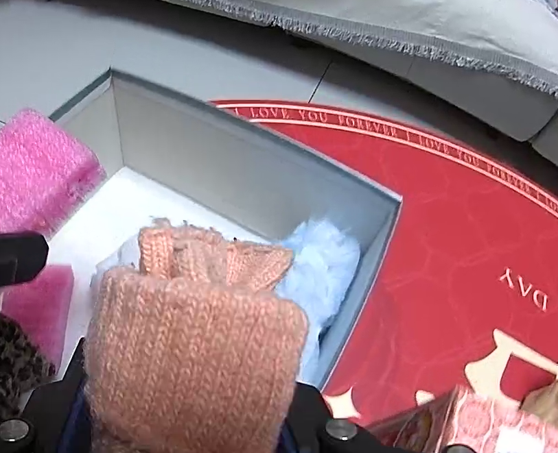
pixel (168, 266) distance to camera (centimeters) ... 8.5
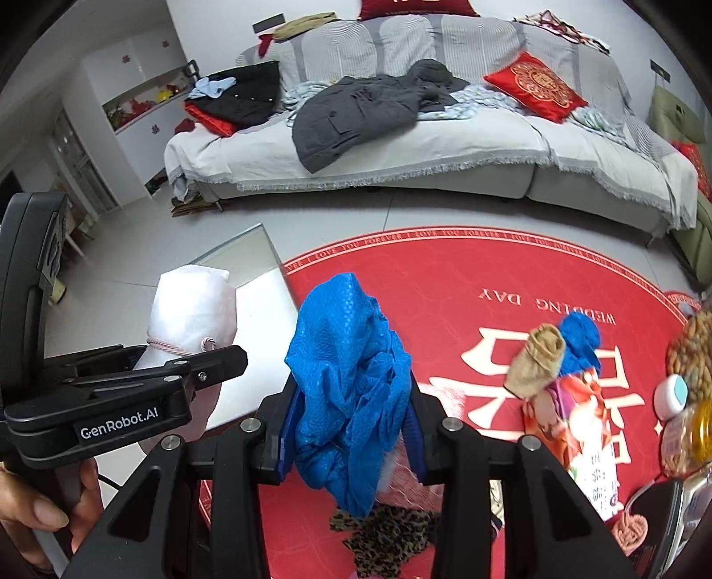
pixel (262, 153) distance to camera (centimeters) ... 104.8
